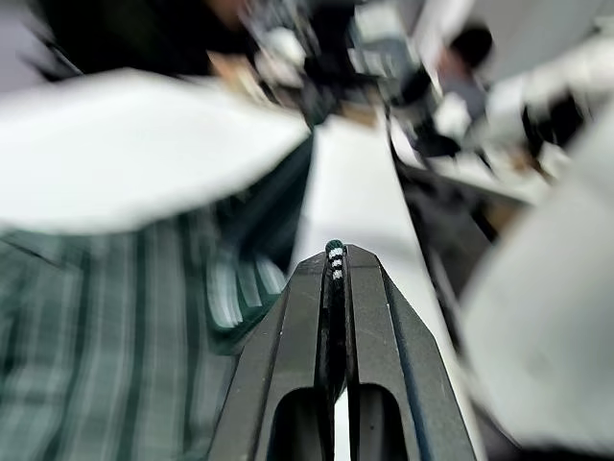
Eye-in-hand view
**am i right that the spot at pixel <152, 378> is further from camera than the spot at pixel <430, 150>**
No.

**Give the 3D distance separating the spot at pixel <15, 384> and the spot at pixel <163, 368>. Report lengths in centimetres.**
9.2

**Need depth of the spot at pixel <151, 366> from the camera. Report lengths in centimetres.**
22.4

**does the camera sit more than 9.2 cm from the spot at pixel <52, 307>**
Yes.

**Estimate how far from the lens the spot at pixel <163, 368> is. Report lengths in centimetres.**
22.6

**What's the distance from my viewpoint to the spot at pixel <136, 386> (centimetres)?**
21.3

